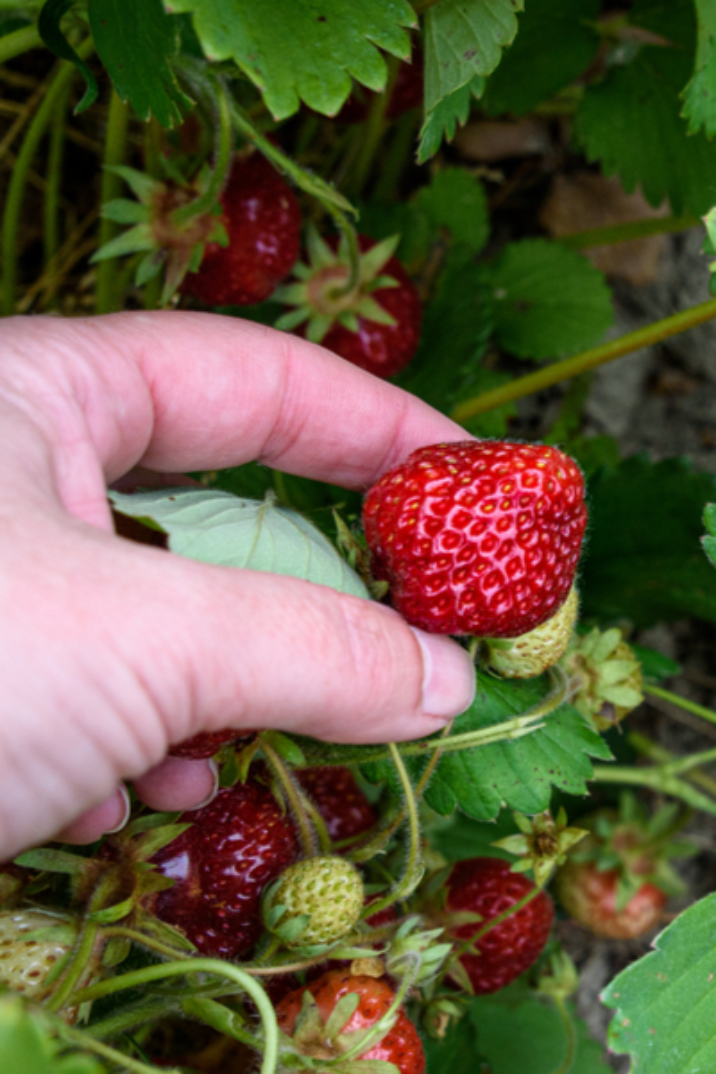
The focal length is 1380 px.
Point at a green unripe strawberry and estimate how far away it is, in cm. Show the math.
Location: (604, 677)
Edge pixels: (595, 627), (613, 725)
Size in the image = sqrt((613 - 595)^2 + (725 - 627)^2) = 100 px
Physical size: about 2.0 cm
Distance from the camera = focal length * physical size / size in the image = 1380 * 2.0 / 100 = 27.6 cm
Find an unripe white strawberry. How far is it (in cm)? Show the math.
Location: (315, 901)
Edge pixels: (271, 928), (358, 874)
Size in the image = sqrt((358 - 271)^2 + (928 - 874)^2) = 102 px
Physical size: about 1.7 cm
Distance from the camera = focal length * physical size / size in the image = 1380 * 1.7 / 102 = 23.0 cm
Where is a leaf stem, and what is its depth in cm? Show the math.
Location: (111, 194)
Edge pixels: (104, 312), (115, 90)
Size in the image = sqrt((115 - 104)^2 + (312 - 90)^2) = 222 px
Physical size: about 4.9 cm
Distance from the camera = focal length * physical size / size in the image = 1380 * 4.9 / 222 = 30.5 cm
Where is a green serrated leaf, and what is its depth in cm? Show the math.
Location: (242, 534)
Edge pixels: (110, 493), (362, 582)
Size in the image = sqrt((362 - 110)^2 + (582 - 493)^2) = 267 px
Physical size: about 4.3 cm
Distance from the camera = focal length * physical size / size in the image = 1380 * 4.3 / 267 = 22.2 cm
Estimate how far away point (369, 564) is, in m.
0.236
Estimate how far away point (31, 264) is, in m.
0.371
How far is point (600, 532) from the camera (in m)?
0.330
